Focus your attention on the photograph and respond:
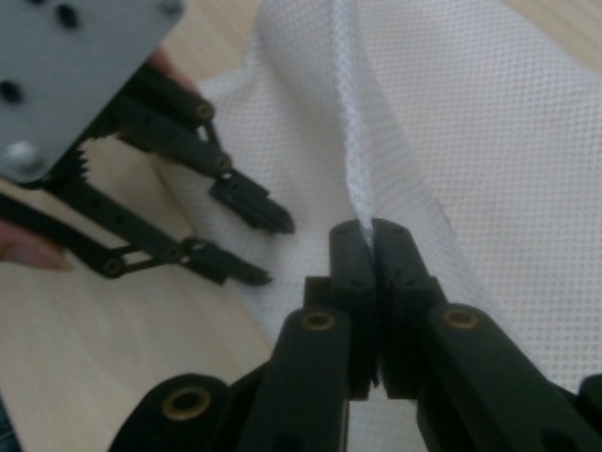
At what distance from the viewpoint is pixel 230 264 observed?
19.7cm

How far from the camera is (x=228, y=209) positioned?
22.2 cm

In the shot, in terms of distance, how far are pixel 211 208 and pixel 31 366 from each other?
127 mm

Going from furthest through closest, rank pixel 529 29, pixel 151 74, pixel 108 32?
pixel 529 29
pixel 151 74
pixel 108 32

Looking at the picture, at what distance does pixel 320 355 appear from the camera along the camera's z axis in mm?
61

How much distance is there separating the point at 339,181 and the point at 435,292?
0.441 feet

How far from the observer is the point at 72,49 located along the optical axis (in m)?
0.100

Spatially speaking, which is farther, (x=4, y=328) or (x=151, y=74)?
(x=4, y=328)

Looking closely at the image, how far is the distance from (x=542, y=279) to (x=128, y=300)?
207 mm

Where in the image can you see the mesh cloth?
(540, 189)

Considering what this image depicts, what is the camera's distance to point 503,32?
0.216 m

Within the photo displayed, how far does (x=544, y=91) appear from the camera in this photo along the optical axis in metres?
0.202

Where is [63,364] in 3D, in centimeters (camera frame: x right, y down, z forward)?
(-12.4, 7.3, 22.2)

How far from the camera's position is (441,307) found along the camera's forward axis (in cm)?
7.1

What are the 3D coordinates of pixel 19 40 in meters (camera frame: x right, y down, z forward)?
(-0.062, -0.041, 0.095)

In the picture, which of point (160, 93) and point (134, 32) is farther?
point (160, 93)

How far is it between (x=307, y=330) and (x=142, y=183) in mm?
203

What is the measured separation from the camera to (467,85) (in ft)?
0.698
